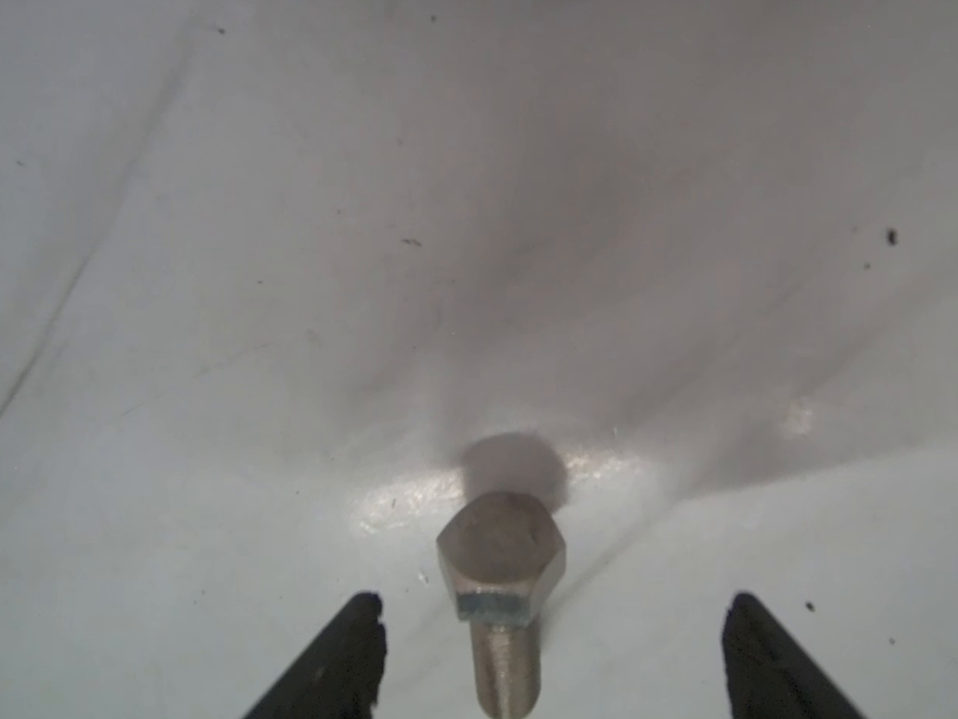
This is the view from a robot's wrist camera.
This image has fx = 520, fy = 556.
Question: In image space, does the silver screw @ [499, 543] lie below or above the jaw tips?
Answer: The silver screw @ [499, 543] appears above the jaw tips in the picture.

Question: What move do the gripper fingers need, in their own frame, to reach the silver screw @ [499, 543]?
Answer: Shift 1.1 cm left, 0.6 cm up and 1.3 cm forward.

